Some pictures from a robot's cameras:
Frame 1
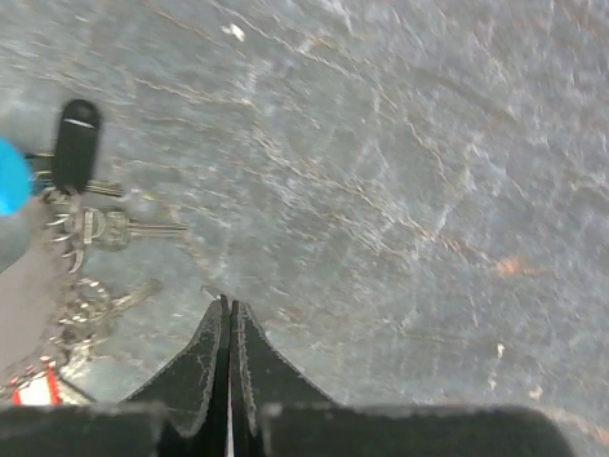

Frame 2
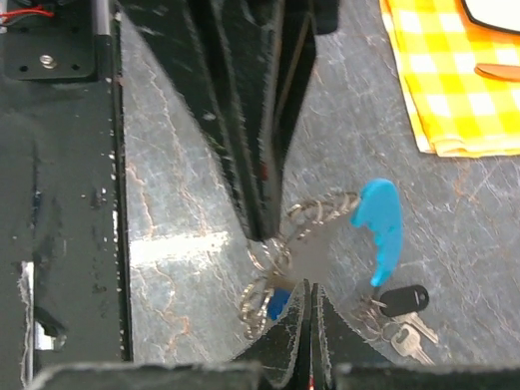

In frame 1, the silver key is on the left.
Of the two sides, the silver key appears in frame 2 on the right.
